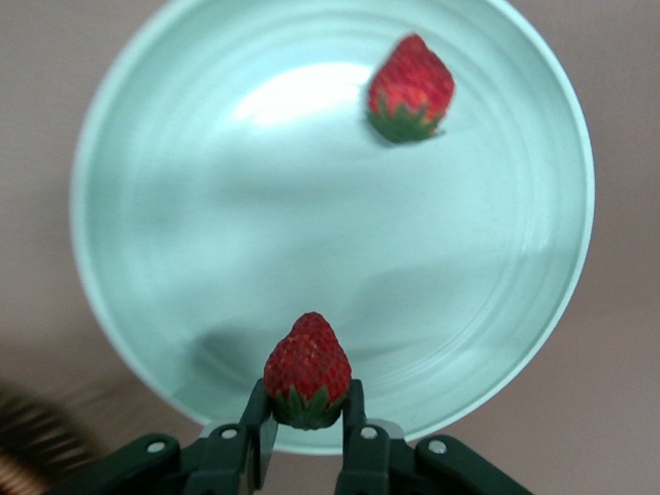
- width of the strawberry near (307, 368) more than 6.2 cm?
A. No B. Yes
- A
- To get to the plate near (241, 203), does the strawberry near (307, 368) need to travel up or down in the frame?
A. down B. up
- B
